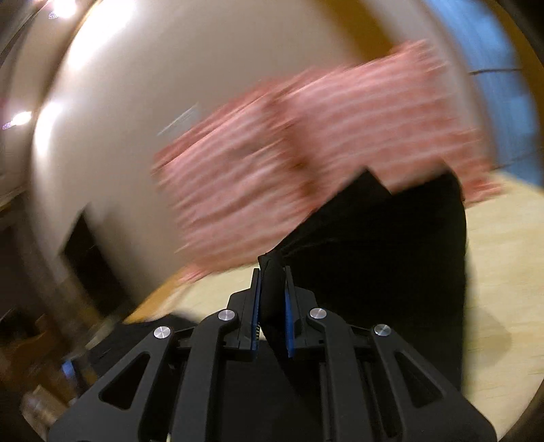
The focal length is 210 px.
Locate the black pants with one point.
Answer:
(390, 255)

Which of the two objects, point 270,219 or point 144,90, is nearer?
point 270,219

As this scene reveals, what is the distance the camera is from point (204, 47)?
508mm

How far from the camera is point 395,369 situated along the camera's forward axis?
0.04m

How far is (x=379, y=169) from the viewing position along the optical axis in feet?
1.20

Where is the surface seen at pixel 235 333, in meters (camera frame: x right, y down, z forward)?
(-0.014, 0.043, 0.071)

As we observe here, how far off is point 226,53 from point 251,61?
0.321 ft

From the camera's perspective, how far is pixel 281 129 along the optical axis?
1.647 ft

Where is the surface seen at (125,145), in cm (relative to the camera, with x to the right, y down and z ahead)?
(-65.2, -34.3, 73.4)

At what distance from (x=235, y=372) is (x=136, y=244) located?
966 millimetres

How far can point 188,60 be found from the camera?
0.54 meters

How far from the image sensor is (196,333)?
6.5 centimetres

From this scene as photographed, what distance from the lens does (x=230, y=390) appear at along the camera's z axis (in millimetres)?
200

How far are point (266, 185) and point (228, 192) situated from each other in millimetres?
106

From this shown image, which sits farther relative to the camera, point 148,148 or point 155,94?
point 148,148

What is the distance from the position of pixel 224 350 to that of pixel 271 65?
670mm

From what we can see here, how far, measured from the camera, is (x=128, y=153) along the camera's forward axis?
2.449 feet

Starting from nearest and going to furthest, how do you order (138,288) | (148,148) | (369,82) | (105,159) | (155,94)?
(369,82) < (155,94) < (148,148) < (105,159) < (138,288)
